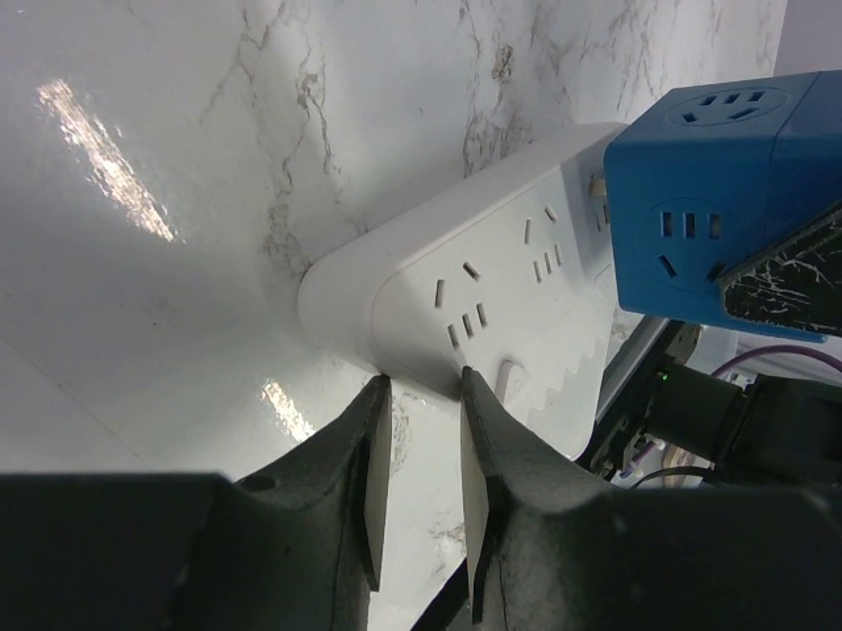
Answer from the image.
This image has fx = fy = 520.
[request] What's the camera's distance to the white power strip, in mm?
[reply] 156
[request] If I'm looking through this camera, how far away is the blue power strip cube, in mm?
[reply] 133
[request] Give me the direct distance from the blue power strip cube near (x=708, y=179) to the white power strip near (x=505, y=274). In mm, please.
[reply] 59
